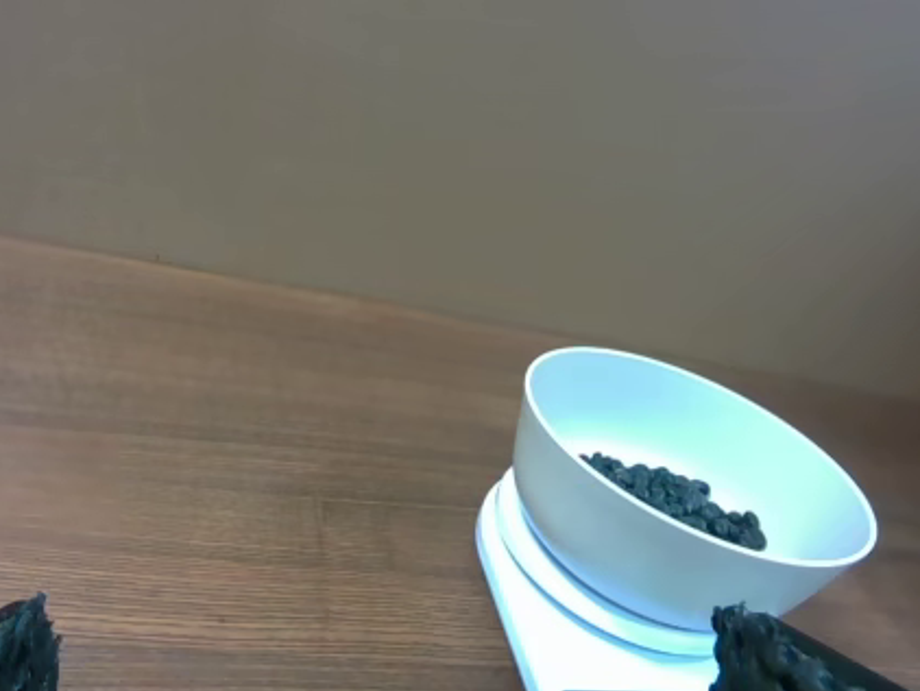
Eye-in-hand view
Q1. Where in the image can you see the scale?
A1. 541,633

